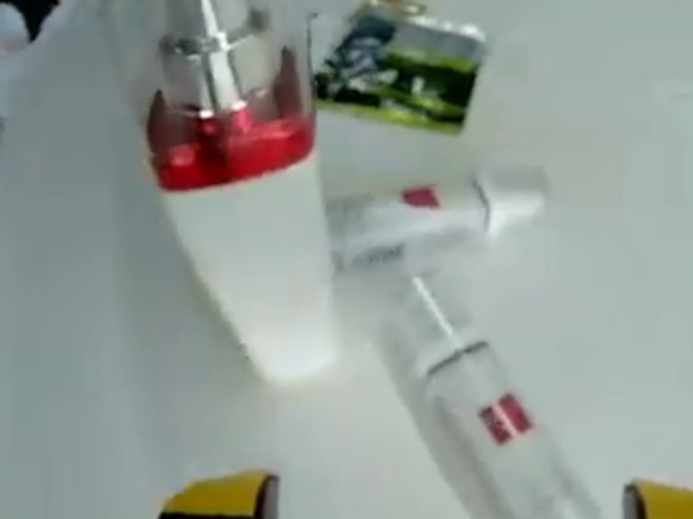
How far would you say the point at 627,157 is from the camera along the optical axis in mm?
262

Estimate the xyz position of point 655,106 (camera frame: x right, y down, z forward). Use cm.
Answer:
(24.9, -13.4, 30.0)

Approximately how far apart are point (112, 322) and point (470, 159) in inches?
8.69

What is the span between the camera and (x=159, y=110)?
0.288ft

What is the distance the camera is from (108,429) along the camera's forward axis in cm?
17.9

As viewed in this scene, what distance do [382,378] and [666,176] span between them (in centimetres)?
23.6

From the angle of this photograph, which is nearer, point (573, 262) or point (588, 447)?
point (588, 447)

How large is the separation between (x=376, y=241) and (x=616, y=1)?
0.521 metres

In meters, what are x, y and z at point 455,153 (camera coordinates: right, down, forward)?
(0.064, -0.065, 0.264)

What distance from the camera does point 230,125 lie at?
87mm

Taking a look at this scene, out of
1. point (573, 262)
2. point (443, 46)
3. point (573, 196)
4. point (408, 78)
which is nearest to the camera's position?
point (573, 262)

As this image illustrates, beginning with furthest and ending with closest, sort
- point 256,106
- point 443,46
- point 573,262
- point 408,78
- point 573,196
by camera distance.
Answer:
point 443,46 → point 408,78 → point 573,196 → point 573,262 → point 256,106

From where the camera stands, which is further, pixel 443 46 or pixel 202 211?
pixel 443 46

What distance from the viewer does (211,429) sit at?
0.178m

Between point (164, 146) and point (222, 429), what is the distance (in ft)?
0.423

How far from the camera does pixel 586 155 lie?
262mm

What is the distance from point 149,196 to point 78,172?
0.079 m

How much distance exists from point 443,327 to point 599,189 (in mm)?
149

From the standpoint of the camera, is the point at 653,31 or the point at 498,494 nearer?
the point at 498,494

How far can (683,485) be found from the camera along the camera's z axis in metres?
0.141

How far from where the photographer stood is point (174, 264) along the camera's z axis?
0.749 feet

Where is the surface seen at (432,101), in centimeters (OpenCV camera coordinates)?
(5.5, -10.7, 29.2)

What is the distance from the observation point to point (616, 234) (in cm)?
22.4
